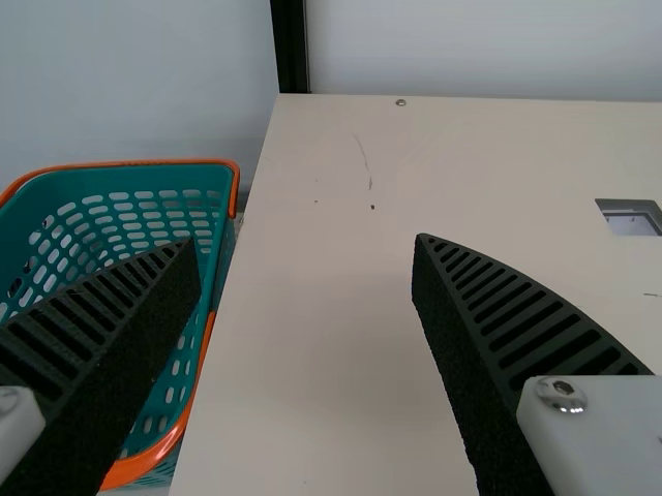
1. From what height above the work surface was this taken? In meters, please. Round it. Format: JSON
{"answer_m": 0.29}
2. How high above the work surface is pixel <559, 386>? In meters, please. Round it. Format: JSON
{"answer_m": 0.22}
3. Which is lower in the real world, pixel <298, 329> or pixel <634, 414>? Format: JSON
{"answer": "pixel <298, 329>"}
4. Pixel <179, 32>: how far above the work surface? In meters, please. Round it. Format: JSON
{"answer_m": 0.06}
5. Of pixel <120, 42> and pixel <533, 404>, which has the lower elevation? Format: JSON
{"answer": "pixel <120, 42>"}
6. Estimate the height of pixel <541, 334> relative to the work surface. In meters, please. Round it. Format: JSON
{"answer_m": 0.21}
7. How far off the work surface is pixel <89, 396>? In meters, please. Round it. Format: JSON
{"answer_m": 0.21}
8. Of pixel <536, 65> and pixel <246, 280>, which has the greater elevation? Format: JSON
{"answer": "pixel <536, 65>"}
